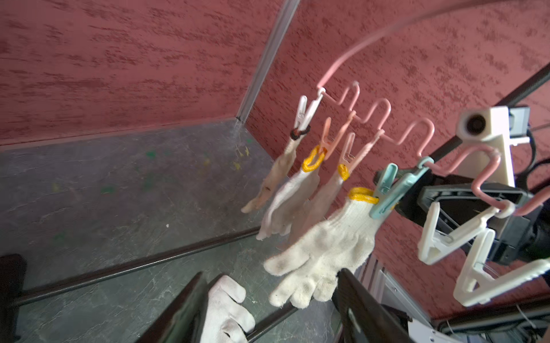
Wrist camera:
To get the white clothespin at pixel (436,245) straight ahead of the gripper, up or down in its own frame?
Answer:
down
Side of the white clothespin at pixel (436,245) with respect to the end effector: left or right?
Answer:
right
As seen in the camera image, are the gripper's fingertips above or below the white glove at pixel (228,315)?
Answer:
above
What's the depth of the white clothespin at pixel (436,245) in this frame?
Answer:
17.3 cm
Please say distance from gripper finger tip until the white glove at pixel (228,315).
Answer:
35.0 cm
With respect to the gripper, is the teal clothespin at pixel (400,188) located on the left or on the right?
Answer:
right
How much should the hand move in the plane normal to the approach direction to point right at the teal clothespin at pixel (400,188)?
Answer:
14.6 cm right, 3.0 cm down
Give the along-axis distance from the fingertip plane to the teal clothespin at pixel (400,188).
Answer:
12.6 cm
